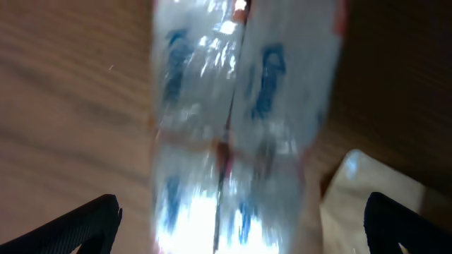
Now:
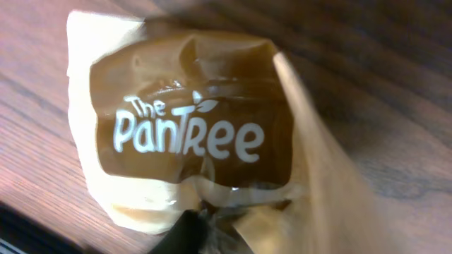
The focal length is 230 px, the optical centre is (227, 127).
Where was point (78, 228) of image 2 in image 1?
out of view
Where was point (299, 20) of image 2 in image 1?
out of view
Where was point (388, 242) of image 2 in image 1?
out of view
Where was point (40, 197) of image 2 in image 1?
out of view
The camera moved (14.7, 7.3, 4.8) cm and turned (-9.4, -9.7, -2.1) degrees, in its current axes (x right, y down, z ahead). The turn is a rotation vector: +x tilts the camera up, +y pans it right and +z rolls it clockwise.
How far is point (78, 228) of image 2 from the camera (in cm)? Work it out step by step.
Match in image 1: out of view, so can't triangulate
Depth ≈ 18.2 cm
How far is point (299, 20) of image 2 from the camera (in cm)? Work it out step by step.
Match in image 1: out of view, so can't triangulate
Depth ≈ 7.8 cm
